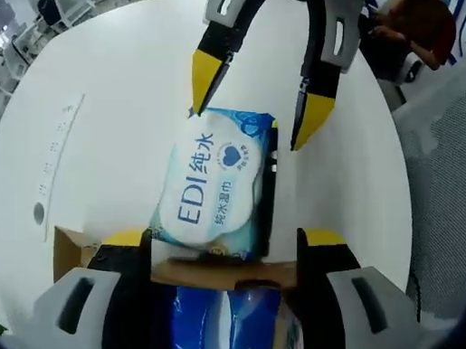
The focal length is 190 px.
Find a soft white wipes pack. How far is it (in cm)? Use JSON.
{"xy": [211, 195], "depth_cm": 14.3}
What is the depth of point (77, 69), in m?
0.347
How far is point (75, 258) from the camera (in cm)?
16.1
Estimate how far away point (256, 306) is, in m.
0.108
